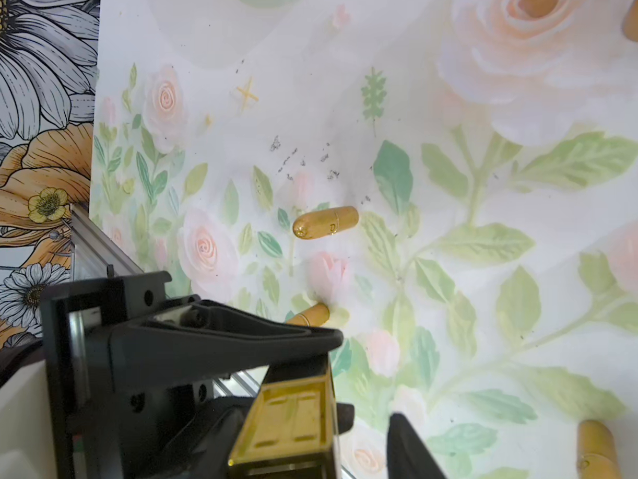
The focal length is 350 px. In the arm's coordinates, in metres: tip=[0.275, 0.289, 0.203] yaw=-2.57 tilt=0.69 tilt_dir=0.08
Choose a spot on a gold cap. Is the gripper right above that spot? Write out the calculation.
Gold cap: at (283, 421)
Spot straight below the gripper: (477, 269)
Offset right in the image ≈ -0.003 m
Offset up in the image ≈ 0.007 m (as if seen from straight overhead; perspective puts the point's pixel below the landing spot)
Image right, in the arm's axes = (cos(yaw), sin(yaw)) = (cos(-2.57), sin(-2.57)) = (-0.841, -0.541)
Image up, in the arm's axes = (-sin(yaw), cos(yaw)) = (0.541, -0.841)
Move = offset right · image right + offset up · image up = -0.003 · (-0.841, -0.541) + 0.007 · (0.541, -0.841) = (0.006, -0.004) m
Target = tip + move = (0.275, 0.289) + (0.006, -0.004) = (0.281, 0.285) m
Length of the move = √(0.006² + (-0.004)²) = 0.007 m
Lined up (within 0.02 m)? 0.007 < 0.02, so yes
